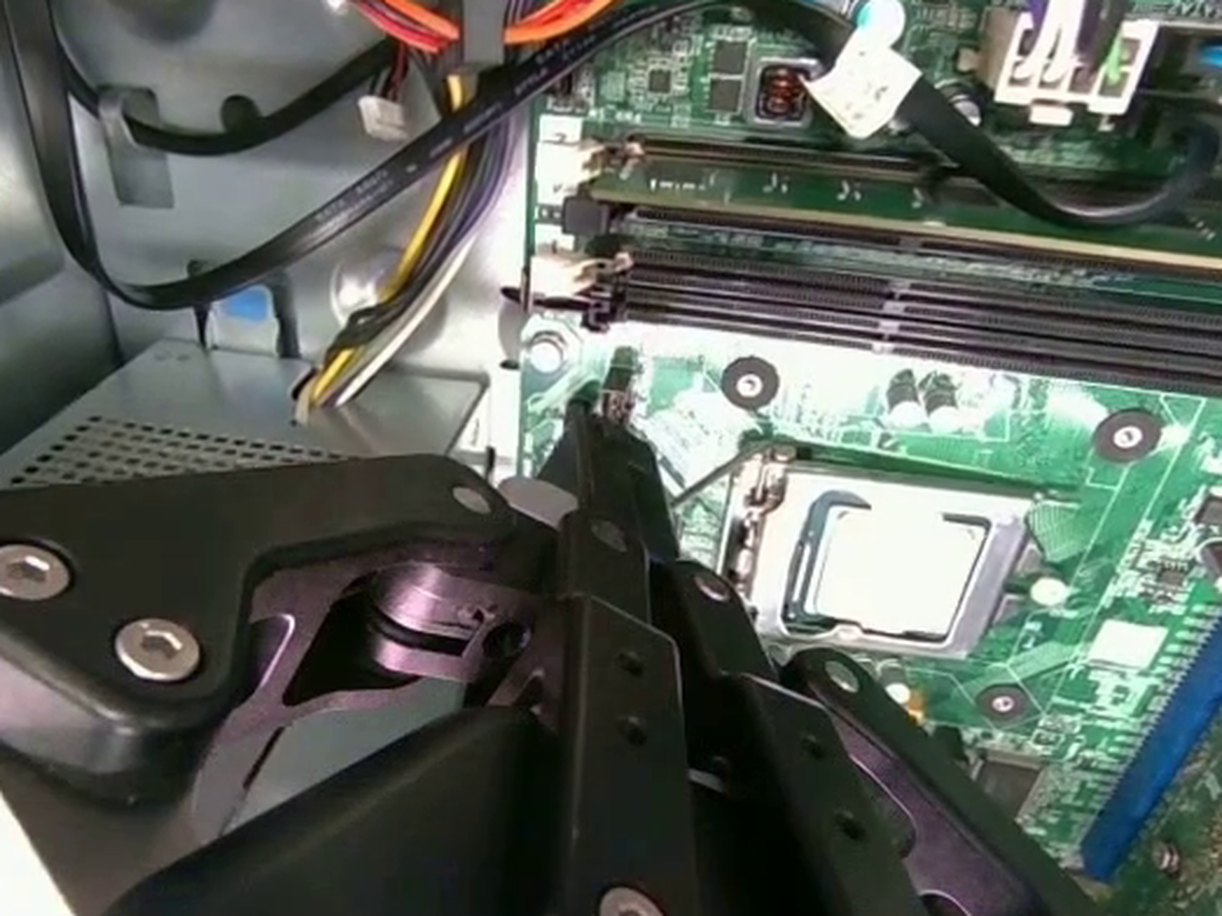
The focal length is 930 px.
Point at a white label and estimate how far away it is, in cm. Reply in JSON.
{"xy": [870, 78], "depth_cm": 14.6}
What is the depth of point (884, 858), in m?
0.082
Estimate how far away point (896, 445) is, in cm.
19.6
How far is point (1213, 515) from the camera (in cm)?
18.7
